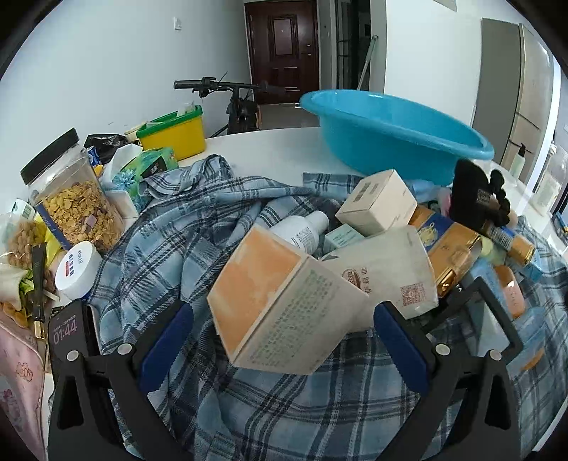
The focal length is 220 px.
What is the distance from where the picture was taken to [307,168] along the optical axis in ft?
1.049

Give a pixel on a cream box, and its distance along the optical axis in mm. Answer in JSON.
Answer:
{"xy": [377, 201], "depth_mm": 159}

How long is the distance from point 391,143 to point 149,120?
35.99 inches

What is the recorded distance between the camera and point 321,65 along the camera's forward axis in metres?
2.900

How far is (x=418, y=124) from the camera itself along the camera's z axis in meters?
0.377

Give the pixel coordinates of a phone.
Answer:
(65,333)

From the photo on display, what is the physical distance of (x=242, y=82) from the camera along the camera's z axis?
2482 mm

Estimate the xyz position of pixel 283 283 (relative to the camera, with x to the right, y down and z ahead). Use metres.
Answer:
(0.000, 0.017, 0.085)

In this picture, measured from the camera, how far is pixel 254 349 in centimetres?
8.6

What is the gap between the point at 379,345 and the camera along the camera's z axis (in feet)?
0.452

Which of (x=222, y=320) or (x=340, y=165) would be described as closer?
(x=222, y=320)

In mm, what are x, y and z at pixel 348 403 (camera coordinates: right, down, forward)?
(42, 107, 107)

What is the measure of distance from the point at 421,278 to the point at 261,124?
10.391 ft

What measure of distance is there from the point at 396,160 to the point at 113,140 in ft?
1.905

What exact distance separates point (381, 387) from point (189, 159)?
457mm

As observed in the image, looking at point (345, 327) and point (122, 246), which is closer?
point (345, 327)

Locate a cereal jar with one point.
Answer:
(76, 199)

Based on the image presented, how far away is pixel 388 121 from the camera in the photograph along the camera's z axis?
0.411 metres

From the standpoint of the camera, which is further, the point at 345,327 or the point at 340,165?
the point at 340,165

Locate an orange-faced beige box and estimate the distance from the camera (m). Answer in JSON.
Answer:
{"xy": [280, 305], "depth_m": 0.085}

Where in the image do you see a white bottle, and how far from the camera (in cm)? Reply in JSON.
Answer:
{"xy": [301, 230], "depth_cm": 17.4}

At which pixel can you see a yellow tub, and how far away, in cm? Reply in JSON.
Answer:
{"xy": [177, 132], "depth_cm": 33.7}

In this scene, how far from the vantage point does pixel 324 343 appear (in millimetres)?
105
